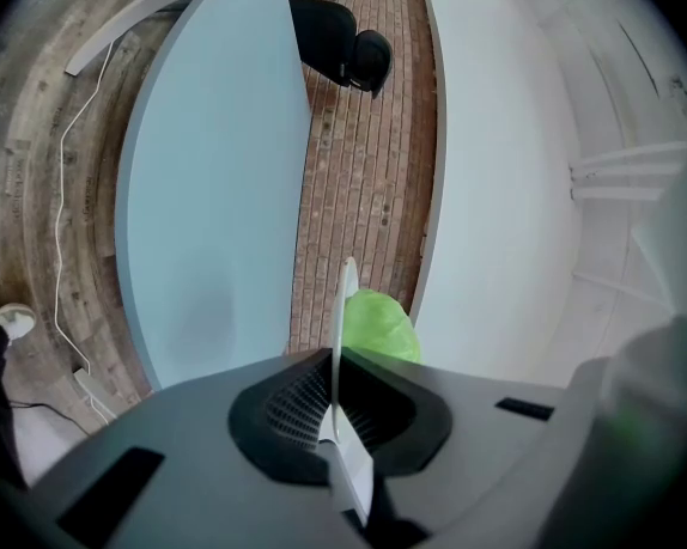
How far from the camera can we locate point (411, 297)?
996 mm

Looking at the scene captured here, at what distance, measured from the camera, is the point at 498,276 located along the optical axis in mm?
868

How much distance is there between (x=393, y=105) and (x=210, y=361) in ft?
4.032

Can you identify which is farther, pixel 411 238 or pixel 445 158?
pixel 411 238

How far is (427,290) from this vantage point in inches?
33.39

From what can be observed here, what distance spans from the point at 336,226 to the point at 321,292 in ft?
1.148

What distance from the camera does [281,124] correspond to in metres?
0.386

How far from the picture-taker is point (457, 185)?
0.721m

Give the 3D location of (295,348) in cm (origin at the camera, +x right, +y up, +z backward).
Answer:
(-28.5, -44.7, -102.0)

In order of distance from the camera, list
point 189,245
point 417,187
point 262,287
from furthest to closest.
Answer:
1. point 417,187
2. point 262,287
3. point 189,245

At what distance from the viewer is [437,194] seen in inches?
30.23

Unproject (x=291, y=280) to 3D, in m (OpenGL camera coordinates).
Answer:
(-0.257, -0.031, -0.870)

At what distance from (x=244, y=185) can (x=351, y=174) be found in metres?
0.641

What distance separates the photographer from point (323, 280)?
0.926 metres

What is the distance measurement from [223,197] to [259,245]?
0.620 ft

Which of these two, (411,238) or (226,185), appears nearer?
(226,185)

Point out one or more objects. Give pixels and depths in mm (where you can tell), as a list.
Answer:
- cabbage [381,328]: 123 mm
- plate [345,302]

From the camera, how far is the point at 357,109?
0.705 meters
